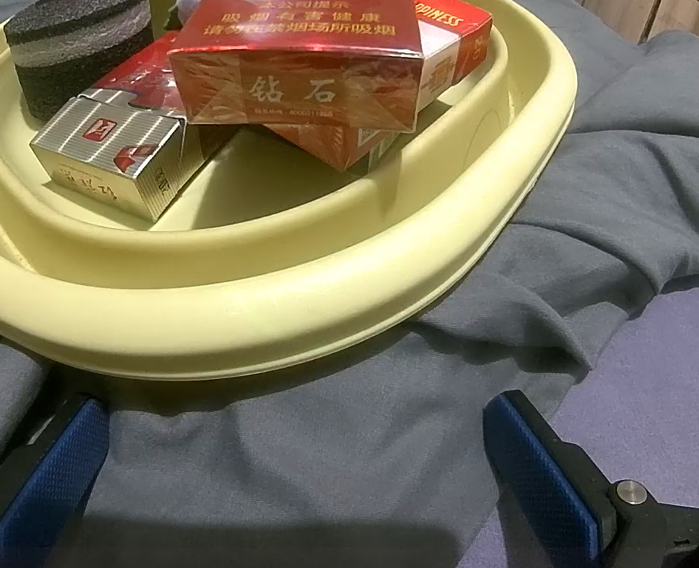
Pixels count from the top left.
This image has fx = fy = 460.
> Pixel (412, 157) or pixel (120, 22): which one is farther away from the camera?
Pixel (120, 22).
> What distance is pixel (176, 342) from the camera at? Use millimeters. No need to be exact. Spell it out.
Seventy-six millimetres.
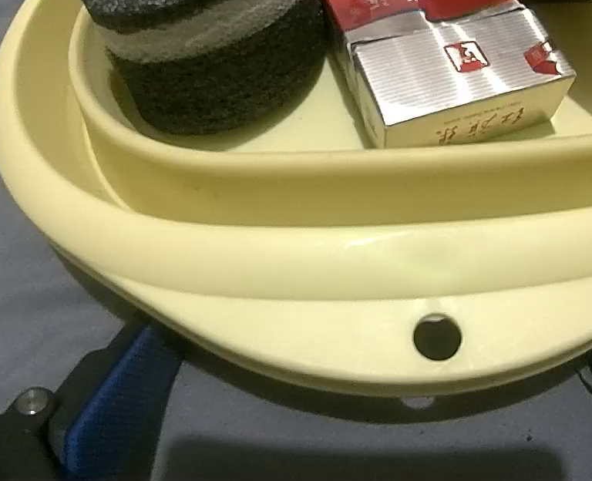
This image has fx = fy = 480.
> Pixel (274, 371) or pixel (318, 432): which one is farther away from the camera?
Pixel (318, 432).
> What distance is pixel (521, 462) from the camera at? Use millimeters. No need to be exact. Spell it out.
Eighty-nine millimetres.
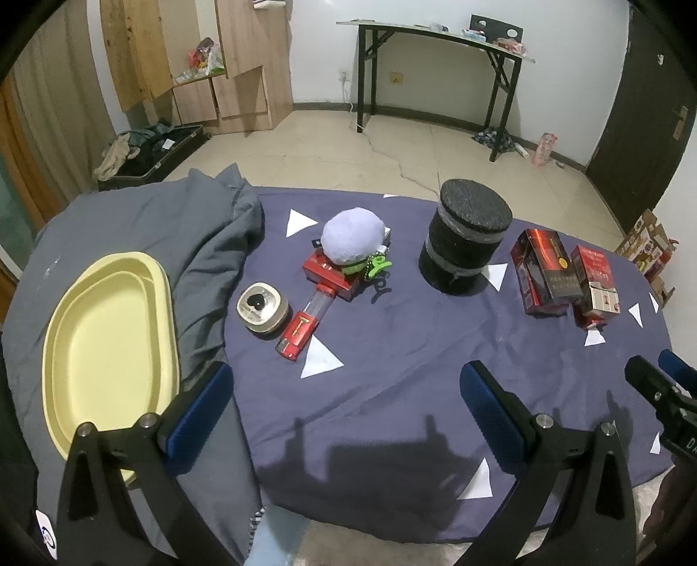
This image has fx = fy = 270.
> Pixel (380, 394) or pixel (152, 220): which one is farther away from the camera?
Pixel (152, 220).
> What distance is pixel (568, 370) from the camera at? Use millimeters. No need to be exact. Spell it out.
One hundred ninety-seven millimetres.
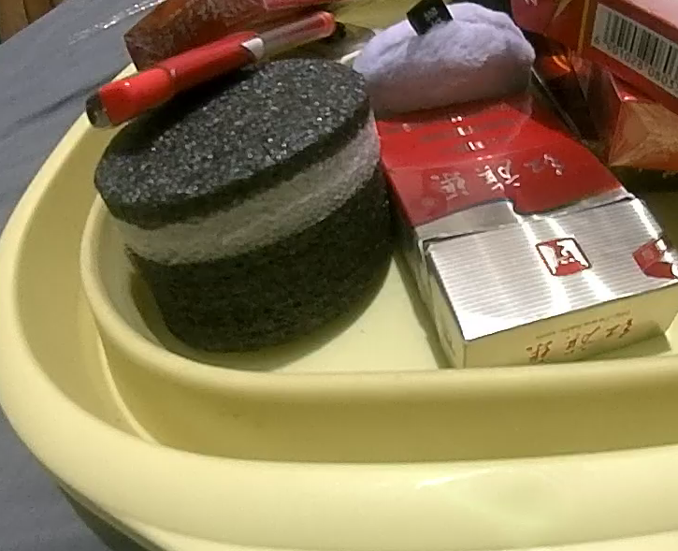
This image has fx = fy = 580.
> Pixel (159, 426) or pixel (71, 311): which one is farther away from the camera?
Pixel (71, 311).
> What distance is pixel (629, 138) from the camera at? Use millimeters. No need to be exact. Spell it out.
One hundred thirty-three millimetres.
